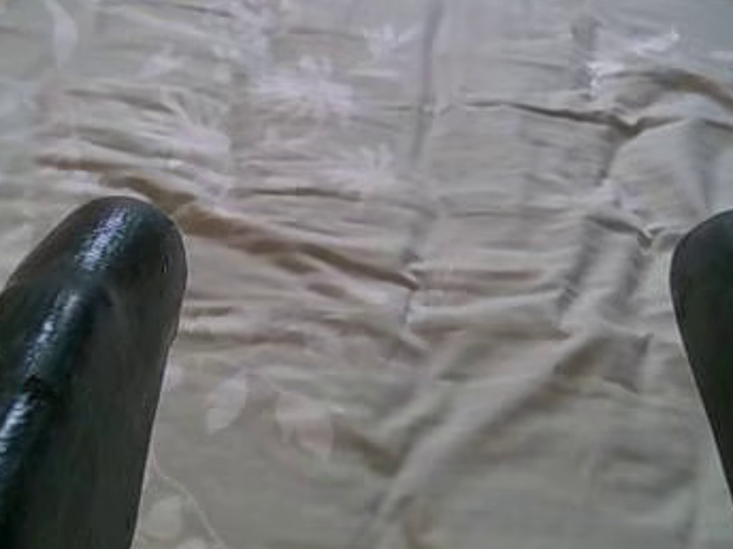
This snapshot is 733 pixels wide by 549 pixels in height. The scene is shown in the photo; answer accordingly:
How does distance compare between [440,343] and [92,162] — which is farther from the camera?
[92,162]

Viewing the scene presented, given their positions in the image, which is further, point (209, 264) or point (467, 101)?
point (467, 101)

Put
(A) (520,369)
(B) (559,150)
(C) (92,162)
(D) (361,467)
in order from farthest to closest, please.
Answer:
(B) (559,150)
(C) (92,162)
(A) (520,369)
(D) (361,467)

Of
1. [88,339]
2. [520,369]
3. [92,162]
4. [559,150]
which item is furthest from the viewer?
[559,150]

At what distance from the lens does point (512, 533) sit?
0.414m

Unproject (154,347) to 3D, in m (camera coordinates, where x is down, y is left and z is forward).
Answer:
(0.008, 0.024, 0.097)

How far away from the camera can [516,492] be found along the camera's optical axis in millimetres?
430

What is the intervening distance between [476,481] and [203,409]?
0.464 ft

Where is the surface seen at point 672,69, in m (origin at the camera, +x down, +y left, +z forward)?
(-0.178, -0.264, 0.732)

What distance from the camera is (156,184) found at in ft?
1.850

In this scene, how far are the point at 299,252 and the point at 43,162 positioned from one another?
18.5cm

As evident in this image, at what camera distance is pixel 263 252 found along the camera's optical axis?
531 millimetres

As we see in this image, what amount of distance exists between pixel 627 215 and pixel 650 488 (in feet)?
0.710

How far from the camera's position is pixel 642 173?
62.8 cm

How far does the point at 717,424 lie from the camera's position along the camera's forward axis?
98mm

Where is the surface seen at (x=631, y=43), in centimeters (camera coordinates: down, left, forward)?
(-20.9, -23.9, 76.2)

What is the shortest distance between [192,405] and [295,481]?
68 mm

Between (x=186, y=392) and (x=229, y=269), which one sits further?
(x=229, y=269)

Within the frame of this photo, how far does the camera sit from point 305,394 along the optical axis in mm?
457

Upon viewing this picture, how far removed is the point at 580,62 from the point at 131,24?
15.13 inches

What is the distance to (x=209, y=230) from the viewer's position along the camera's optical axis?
53.8 cm

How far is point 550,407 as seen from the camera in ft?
1.533

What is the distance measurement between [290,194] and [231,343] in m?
0.134
